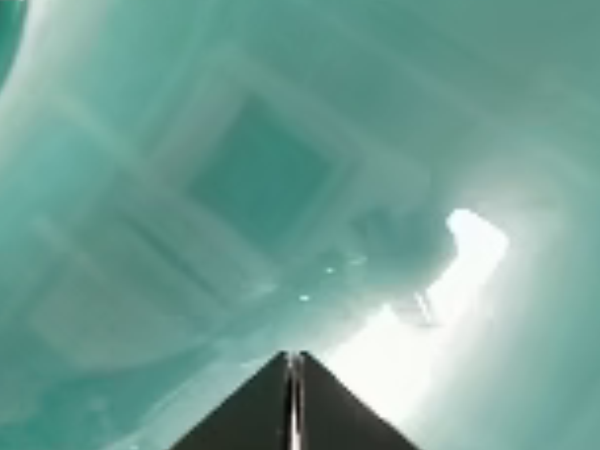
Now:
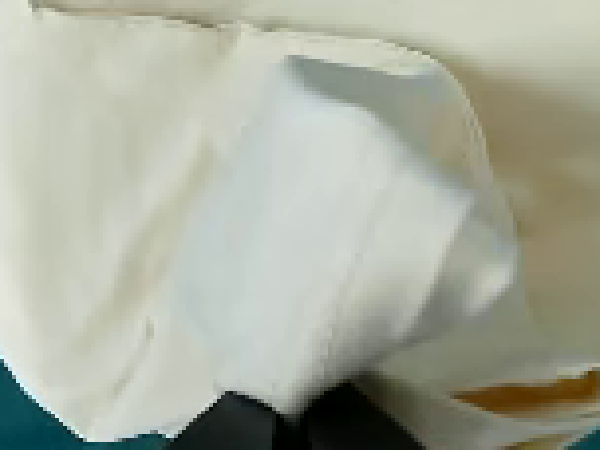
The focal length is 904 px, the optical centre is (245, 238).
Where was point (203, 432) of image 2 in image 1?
on the gripper
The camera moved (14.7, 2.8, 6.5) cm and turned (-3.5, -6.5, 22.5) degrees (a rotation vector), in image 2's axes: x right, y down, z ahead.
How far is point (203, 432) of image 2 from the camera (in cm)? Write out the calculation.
Match in image 1: it moves with the camera, so can't triangulate
Depth ≈ 13.0 cm
